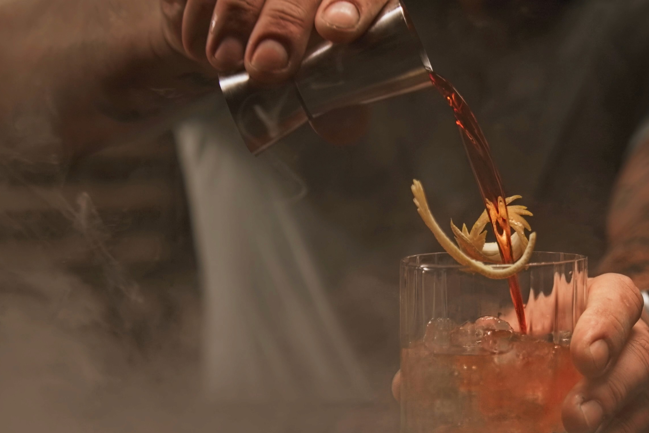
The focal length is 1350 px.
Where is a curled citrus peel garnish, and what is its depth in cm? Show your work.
Location: (475, 238)
Edges: (415, 208), (530, 257)
Size in pixels = sqrt((530 - 415)**2 + (257 - 208)**2) = 125 px
Real size ~ 5.0 cm
Distance from the camera = focal length * real size / size in pixels = 1350 * 5.0 / 125 = 54.0 cm
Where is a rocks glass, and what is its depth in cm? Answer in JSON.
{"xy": [488, 375], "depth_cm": 53.4}
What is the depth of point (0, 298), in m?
0.707
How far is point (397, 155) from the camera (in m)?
0.958
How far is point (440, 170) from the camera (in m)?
0.967
